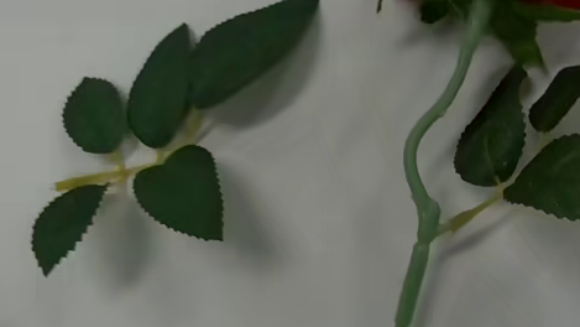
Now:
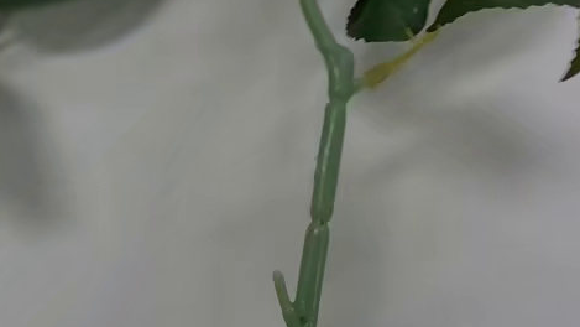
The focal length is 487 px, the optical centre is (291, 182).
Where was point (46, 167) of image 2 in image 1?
[259, 220]
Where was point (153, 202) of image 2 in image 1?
[347, 232]
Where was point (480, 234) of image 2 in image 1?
out of view
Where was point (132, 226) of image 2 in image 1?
[335, 254]
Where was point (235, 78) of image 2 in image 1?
[389, 115]
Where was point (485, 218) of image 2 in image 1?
out of view
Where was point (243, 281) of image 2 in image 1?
[434, 285]
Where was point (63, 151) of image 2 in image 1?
[269, 205]
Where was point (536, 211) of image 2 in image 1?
out of view
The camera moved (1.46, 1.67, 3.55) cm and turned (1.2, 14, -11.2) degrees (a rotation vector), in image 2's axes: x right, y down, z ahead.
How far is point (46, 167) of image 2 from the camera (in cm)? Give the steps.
In image 1: (259, 220)
Lens distortion: small
Without the rotation = (259, 220) rotated by (-1.2, -14, 11.2) degrees = (127, 213)
Disparity in x = 127 - 46 = 81 px
Pixels from centre = 127 - 291 = -164 px
Depth = (focal length * move right - pixels from centre * move ahead) / disparity = (487 * 1.46 - (-164) * 3.55) / 81 = (711.02 - (-582.2)) / 81 = 1293.22 / 81 = 16.0 cm
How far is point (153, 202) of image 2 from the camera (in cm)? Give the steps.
In image 1: (347, 232)
Lens distortion: small
Without the rotation = (347, 232) rotated by (-1.2, -14, 11.2) degrees = (216, 241)
Disparity in x = 216 - 153 = 63 px
Pixels from centre = 216 - 291 = -75 px
Depth = (focal length * move right - pixels from centre * move ahead) / disparity = (487 * 1.46 - (-75) * 3.55) / 63 = (711.02 - (-266.25)) / 63 = 977.27 / 63 = 15.5 cm
